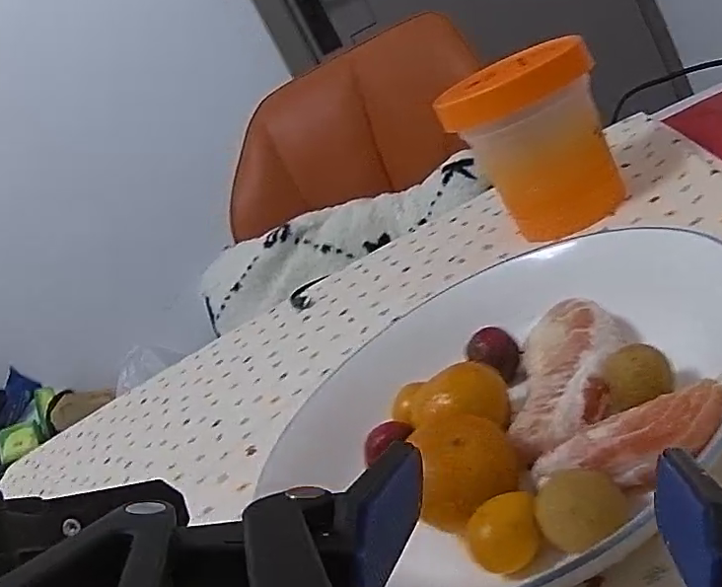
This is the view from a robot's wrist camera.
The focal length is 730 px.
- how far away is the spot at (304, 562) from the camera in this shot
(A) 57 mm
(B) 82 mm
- (B) 82 mm
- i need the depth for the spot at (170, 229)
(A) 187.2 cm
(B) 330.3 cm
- (A) 187.2 cm
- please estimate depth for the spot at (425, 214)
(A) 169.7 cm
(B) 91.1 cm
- (B) 91.1 cm
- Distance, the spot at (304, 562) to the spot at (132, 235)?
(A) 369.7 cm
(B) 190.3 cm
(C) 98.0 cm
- (B) 190.3 cm
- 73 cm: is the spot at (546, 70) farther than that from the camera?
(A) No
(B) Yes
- (A) No
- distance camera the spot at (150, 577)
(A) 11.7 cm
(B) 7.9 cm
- (B) 7.9 cm
